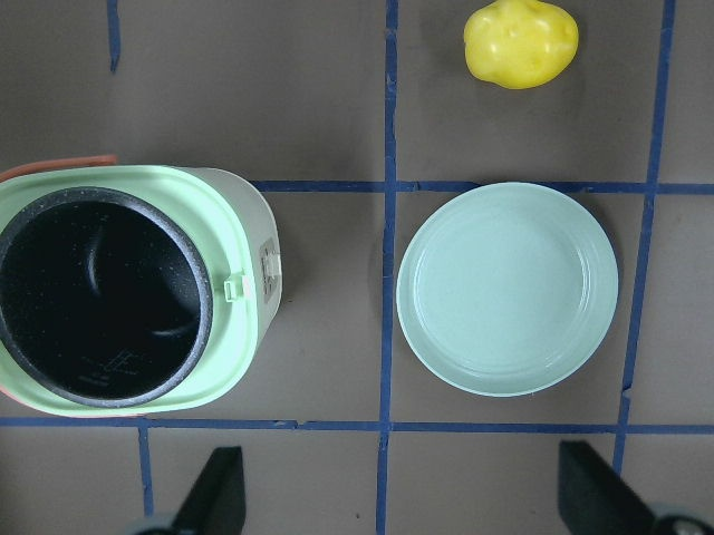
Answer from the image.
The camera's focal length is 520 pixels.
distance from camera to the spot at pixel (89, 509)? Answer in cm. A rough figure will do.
Approximately 55 centimetres
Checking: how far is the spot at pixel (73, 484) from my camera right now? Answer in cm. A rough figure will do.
Approximately 54 centimetres
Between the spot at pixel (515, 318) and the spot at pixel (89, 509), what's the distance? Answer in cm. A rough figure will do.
Approximately 49 centimetres
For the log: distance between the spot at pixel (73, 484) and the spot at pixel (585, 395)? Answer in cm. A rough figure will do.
Approximately 54 centimetres
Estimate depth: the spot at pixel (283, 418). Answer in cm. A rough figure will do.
Approximately 52 centimetres
